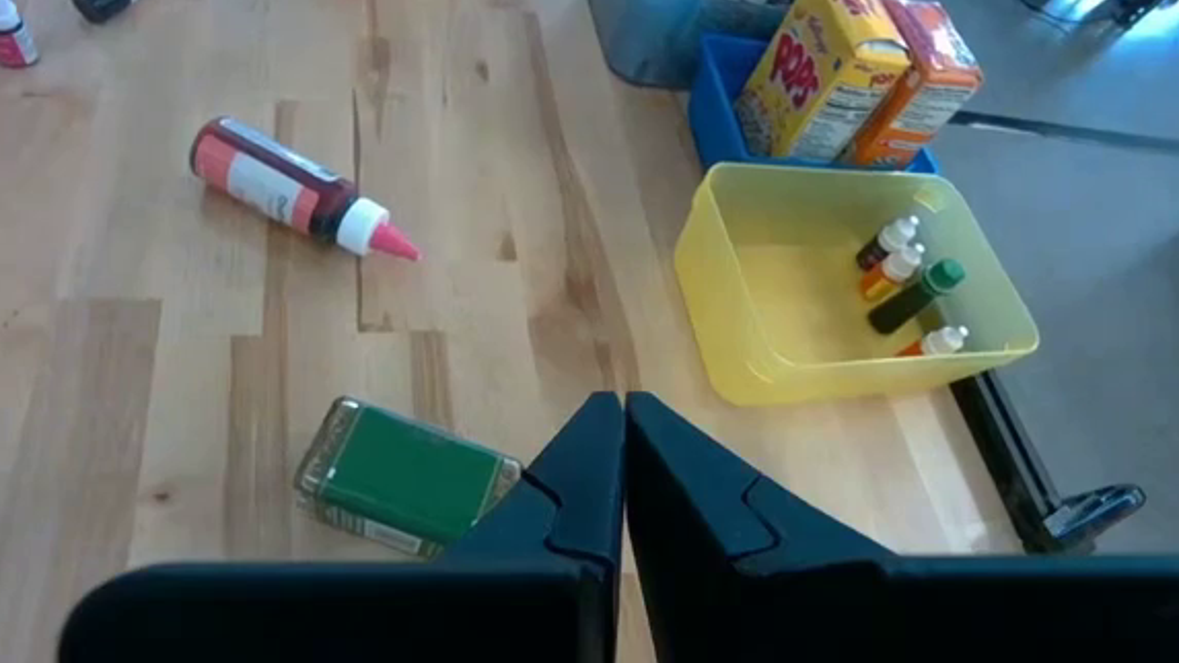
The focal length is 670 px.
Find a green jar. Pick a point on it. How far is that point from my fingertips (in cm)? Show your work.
Where the fingertips would meet: pixel (636, 430), depth ≈ 10.9 cm
Green jar: pixel (408, 480), depth ≈ 26.1 cm
Ahead = object depth - fingertip depth = 26.1 - 10.9 = 15.2 cm
Right of the fingertips ≈ -7.4 cm
Down from the fingertips ≈ 4.6 cm
Straight-line distance = √(ahead² + right² + down²) = √(15.2² + (-7.4)² + 4.6²) = 17.5 cm
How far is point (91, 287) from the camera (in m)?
0.31
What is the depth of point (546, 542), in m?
0.06
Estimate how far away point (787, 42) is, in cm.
42.2
